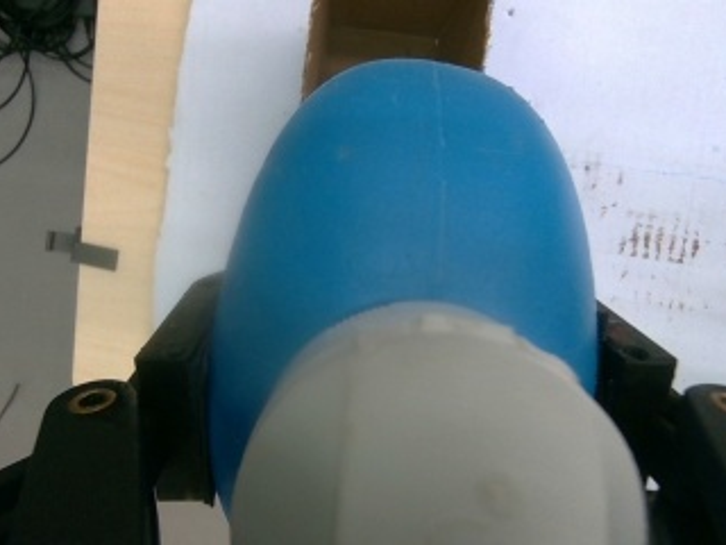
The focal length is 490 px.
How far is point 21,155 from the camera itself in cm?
107.2

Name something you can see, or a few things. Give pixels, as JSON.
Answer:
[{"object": "white cap", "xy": [441, 443]}, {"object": "blue bottle", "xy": [407, 228]}]

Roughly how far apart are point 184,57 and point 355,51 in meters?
0.153

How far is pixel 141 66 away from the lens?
438mm

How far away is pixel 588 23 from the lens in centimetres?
43.5

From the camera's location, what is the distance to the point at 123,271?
469 millimetres

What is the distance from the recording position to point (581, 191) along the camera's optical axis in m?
0.456

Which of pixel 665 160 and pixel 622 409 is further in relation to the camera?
pixel 665 160

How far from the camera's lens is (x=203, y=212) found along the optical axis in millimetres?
450

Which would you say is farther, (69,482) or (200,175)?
(200,175)

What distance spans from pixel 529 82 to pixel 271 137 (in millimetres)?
233

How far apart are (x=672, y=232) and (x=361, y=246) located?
476 mm

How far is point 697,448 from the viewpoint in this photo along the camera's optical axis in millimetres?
74

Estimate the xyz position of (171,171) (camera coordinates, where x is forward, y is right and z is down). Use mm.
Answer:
(445, -178, -94)

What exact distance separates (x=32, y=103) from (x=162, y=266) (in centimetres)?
89.4

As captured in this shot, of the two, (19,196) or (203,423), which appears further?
(19,196)

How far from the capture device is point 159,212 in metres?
0.459

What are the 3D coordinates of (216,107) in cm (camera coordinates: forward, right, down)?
(43.8, -13.3, -14.9)
